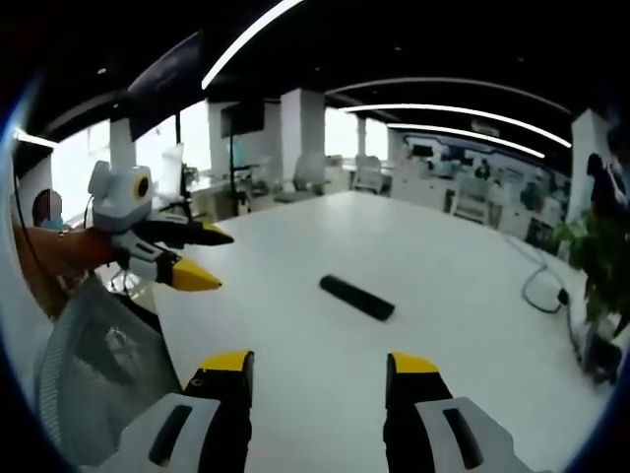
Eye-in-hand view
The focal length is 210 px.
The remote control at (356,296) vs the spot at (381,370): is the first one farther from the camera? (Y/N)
Y
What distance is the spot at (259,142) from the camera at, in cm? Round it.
324 cm
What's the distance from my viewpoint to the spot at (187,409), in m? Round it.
0.05 m
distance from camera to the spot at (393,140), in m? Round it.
4.18 m
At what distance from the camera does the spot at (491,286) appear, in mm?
366 mm
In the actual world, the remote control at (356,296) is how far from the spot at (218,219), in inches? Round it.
89 in
